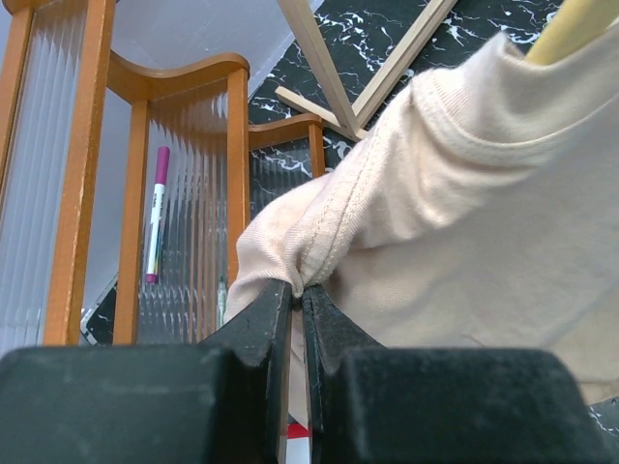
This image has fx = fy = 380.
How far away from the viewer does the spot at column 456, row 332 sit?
18.8 cm
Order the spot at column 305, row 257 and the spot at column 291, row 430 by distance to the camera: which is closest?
the spot at column 305, row 257
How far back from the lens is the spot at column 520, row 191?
14.9 cm
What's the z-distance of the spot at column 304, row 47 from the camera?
34.3 cm
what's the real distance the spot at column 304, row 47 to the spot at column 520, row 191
26.1 cm
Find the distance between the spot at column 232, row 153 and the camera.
36.6 cm
